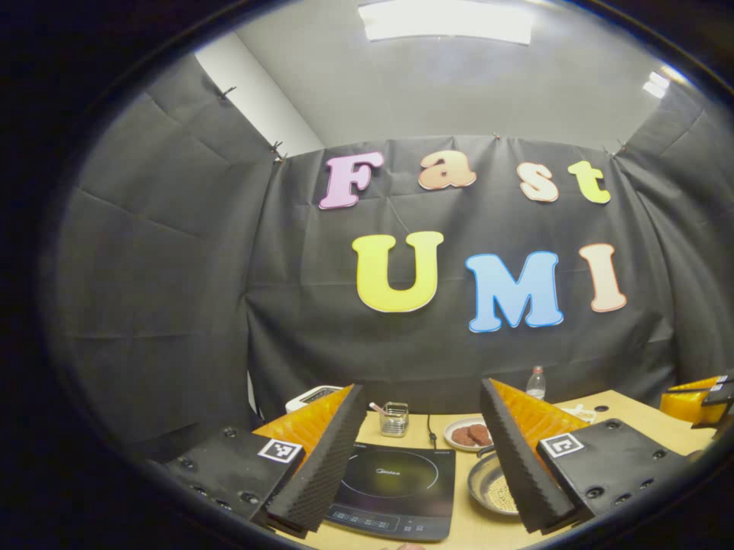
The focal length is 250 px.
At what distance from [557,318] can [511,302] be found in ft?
0.656

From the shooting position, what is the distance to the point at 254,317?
3.306 ft

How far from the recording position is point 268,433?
8.2 centimetres

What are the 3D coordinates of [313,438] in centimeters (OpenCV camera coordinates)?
(-2.8, 8.0, 8.3)

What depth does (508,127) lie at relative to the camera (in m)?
1.966

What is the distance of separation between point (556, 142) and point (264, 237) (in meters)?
1.645

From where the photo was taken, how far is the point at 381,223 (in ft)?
3.269

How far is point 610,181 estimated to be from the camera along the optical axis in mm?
673

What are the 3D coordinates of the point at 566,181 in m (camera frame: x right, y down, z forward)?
(0.915, -0.530, 0.792)

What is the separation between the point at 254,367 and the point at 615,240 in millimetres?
1724

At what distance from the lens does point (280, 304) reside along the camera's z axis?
1.006 m

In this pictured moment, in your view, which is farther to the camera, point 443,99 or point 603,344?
point 443,99

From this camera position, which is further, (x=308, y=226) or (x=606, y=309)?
(x=308, y=226)

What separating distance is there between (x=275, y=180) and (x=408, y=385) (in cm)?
130.4

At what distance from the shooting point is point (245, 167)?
1037 mm

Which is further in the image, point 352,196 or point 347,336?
point 352,196

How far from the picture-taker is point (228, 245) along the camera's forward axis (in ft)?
3.119
